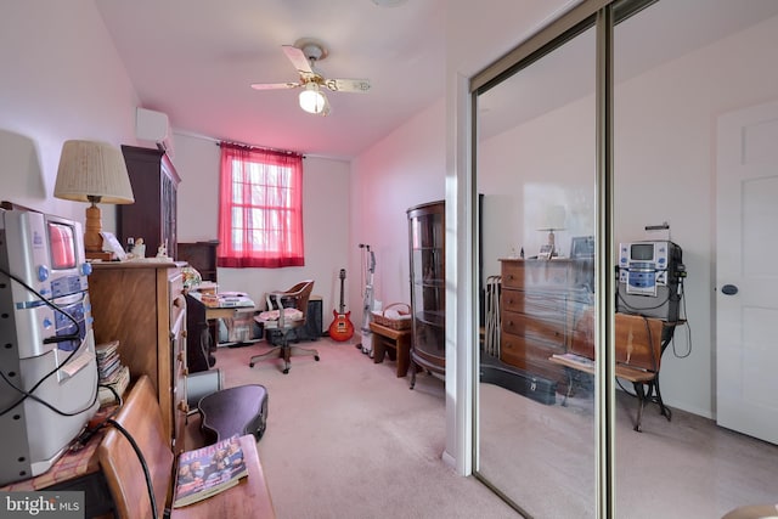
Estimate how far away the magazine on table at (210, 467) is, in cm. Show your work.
Endpoints: (175, 483), (245, 460)
Real size ≈ 27.7 cm
Size in pixels = √((245 − 175)² + (483 − 460)²) = 74 px
Focal length ≈ 330 px
Depth = focal length × real size / size in pixels = 330 × 27.7 / 74 = 123.5 cm
